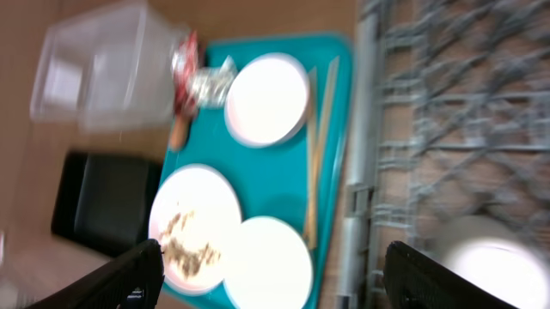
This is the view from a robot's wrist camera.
Prompt: Would the gripper be moving toward the teal tray @ (264, 171) if it traveled left? (Y/N)
Response: Y

Prompt: If the robot picked up the white bowl @ (268, 95), which horizontal direction would it need to carry it to reach the dish rack @ (457, 155)?
Response: right

Prompt: In the direction the gripper is pointing, would moving 15in leave the fingertips short of the teal tray @ (264, 171)? (Y/N)
Response: N

Prompt: To get the teal tray @ (264, 171) onto the white bowl @ (268, 95), is the required image direction down or up?
Response: up

